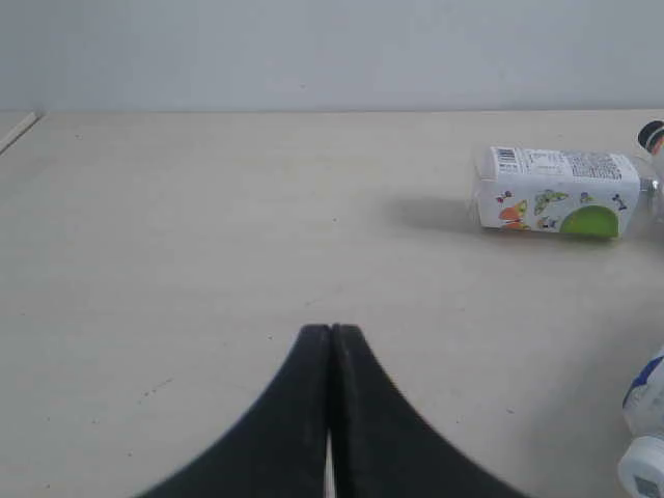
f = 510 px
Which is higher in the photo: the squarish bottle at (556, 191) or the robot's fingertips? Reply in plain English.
In the photo, the squarish bottle at (556, 191) appears higher than the robot's fingertips.
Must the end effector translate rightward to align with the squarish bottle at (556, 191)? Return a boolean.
true
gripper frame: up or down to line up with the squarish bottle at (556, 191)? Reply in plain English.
In gripper coordinates, the vertical direction toward the squarish bottle at (556, 191) is down.
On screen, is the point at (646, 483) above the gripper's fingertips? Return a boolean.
False.
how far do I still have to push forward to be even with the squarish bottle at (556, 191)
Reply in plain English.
Projected onto the approach axis, the distance from the fingertips to the squarish bottle at (556, 191) comes to 289 millimeters.
